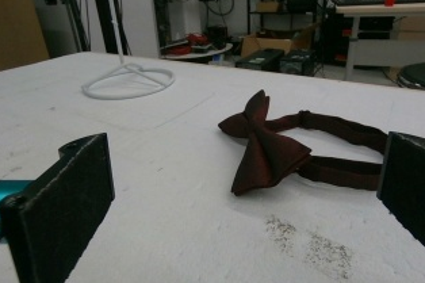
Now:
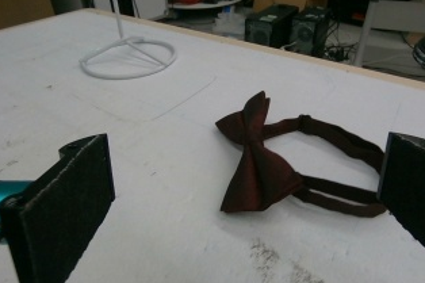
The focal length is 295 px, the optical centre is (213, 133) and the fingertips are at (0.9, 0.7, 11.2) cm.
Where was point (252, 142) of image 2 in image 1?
[257, 129]
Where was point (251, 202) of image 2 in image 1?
[261, 179]
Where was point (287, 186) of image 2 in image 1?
[296, 157]
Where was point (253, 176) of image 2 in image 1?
[261, 157]
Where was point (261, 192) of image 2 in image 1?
[270, 170]
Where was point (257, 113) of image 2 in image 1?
[259, 107]
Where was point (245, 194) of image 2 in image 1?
[255, 172]
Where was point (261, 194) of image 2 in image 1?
[271, 171]
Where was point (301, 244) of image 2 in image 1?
[316, 217]
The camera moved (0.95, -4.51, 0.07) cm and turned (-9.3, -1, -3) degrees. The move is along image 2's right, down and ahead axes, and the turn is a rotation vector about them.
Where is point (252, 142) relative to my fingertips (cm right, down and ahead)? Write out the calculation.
In image 1: (257, 129)
Lens distortion: small
Without the rotation = (257, 129) rotated by (9.3, 1, 3) degrees = (264, 83)
Disparity in y = 83 - 142 = -59 px
Pixels from centre = 83 - 133 = -50 px
Depth = (focal length * move down - pixels from centre * move ahead) / disparity = (295 * (-4.51) - (-50) * 0.07) / (-59) = (-1330.45 - (-3.5)) / (-59) = -1326.95 / (-59) = 22.5 cm
Right of the camera = (x - centre x) * depth / focal length = (252 - 213) * 22.5 / 295 = 3.0 cm
Down from the camera = (y - centre y) * depth / focal length = (142 - 133) * 22.5 / 295 = 0.7 cm
From the fingertips = (right, down, depth) - fingertips = (3.0, 0.7, 22.5) - (0.9, 0.7, 11.2) = (2.1, 0.0, 11.3) cm
Between the fingers? no
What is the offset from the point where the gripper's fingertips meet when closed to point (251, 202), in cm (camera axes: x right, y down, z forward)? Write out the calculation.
In image 1: (261, 179)
Lens distortion: small
Without the rotation = (261, 179) rotated by (9.3, 1, 3) degrees = (264, 133)
Disparity in y = 133 - 202 = -69 px
Pixels from centre = 133 - 133 = 0 px
Depth = (focal length * move down - pixels from centre * move ahead) / disparity = (295 * (-4.51) - 0 * 0.07) / (-69) = (-1330.45 - 0) / (-69) = -1330.45 / (-69) = 19.3 cm
Right of the camera = (x - centre x) * depth / focal length = (251 - 213) * 19.3 / 295 = 2.5 cm
Down from the camera = (y - centre y) * depth / focal length = (202 - 133) * 19.3 / 295 = 4.5 cm
From the fingertips = (right, down, depth) - fingertips = (2.5, 4.5, 19.3) - (0.9, 0.7, 11.2) = (1.6, 3.8, 8.1) cm
Between the fingers? no
